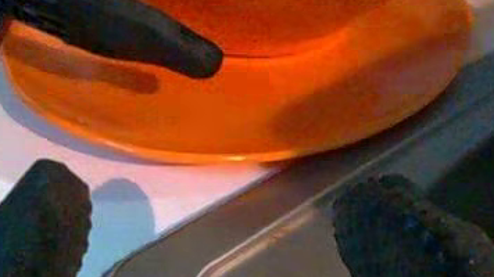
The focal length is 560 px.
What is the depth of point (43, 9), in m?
0.188
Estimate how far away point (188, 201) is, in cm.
20.7
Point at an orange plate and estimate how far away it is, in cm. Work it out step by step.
Position in the image: (379, 69)
Edge pixels: (27, 103), (461, 61)
Span in the image = sqrt((461 - 27)^2 + (103 - 61)^2) = 436 px
Actual span: about 19.3 cm
Depth = focal length * actual span / span in the image = 560 * 19.3 / 436 = 24.8 cm
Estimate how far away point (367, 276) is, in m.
0.093
